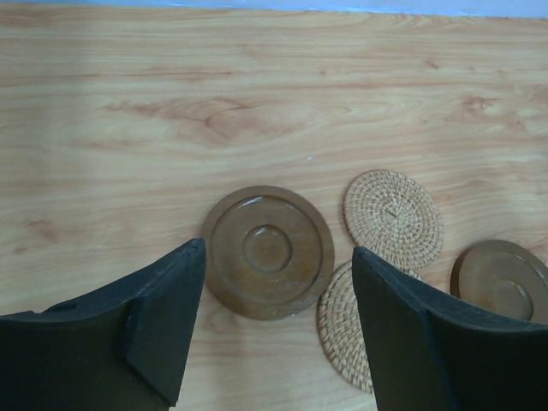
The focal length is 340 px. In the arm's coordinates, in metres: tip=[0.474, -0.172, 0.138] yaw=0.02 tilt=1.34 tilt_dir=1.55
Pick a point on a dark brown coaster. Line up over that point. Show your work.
Dark brown coaster: at (497, 276)
Where the gripper would land: (249, 300)
Gap right in the picture ≈ 0.223 m
Gap up in the picture ≈ 0.034 m
Picture right, in the arm's axes = (cos(yaw), sin(yaw)) = (cos(0.02), sin(0.02)) = (1.000, 0.020)
Picture up, in the arm's axes = (-sin(yaw), cos(yaw)) = (-0.020, 1.000)
Move = gap right × picture right + gap up × picture up = 0.223 × (1.000, 0.020) + 0.034 × (-0.020, 1.000) = (0.222, 0.038) m
Target = tip + move = (0.474, -0.172) + (0.222, 0.038) = (0.696, -0.134) m
Distance to move = √(0.222² + 0.038²) = 0.225 m
Lined up already (within 0.02 m)? 0.225 ≥ 0.02, so no
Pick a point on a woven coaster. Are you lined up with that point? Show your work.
Woven coaster: at (339, 327)
Where the gripper would land: (249, 300)
Gap right in the picture ≈ 0.071 m
Gap up in the picture ≈ -0.016 m
Picture right, in the arm's axes = (cos(yaw), sin(yaw)) = (cos(0.02), sin(0.02)) = (1.000, 0.020)
Picture up, in the arm's axes = (-sin(yaw), cos(yaw)) = (-0.020, 1.000)
Move = gap right × picture right + gap up × picture up = 0.071 × (1.000, 0.020) + (-0.016) × (-0.020, 1.000) = (0.071, -0.015) m
Target = tip + move = (0.474, -0.172) + (0.071, -0.015) = (0.545, -0.187) m
Distance to move = √(0.071² + (-0.015)²) = 0.073 m
Lined up (within 0.02 m)? 0.073 ≥ 0.02, so no
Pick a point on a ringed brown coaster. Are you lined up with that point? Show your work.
Ringed brown coaster: at (269, 243)
Where the gripper would land: (249, 300)
Gap right in the picture ≈ 0.013 m
Gap up in the picture ≈ 0.046 m
Picture right, in the arm's axes = (cos(yaw), sin(yaw)) = (cos(0.02), sin(0.02)) = (1.000, 0.020)
Picture up, in the arm's axes = (-sin(yaw), cos(yaw)) = (-0.020, 1.000)
Move = gap right × picture right + gap up × picture up = 0.013 × (1.000, 0.020) + 0.046 × (-0.020, 1.000) = (0.012, 0.046) m
Target = tip + move = (0.474, -0.172) + (0.012, 0.046) = (0.486, -0.126) m
Distance to move = √(0.012² + 0.046²) = 0.048 m
Lined up (within 0.02 m)? 0.048 ≥ 0.02, so no
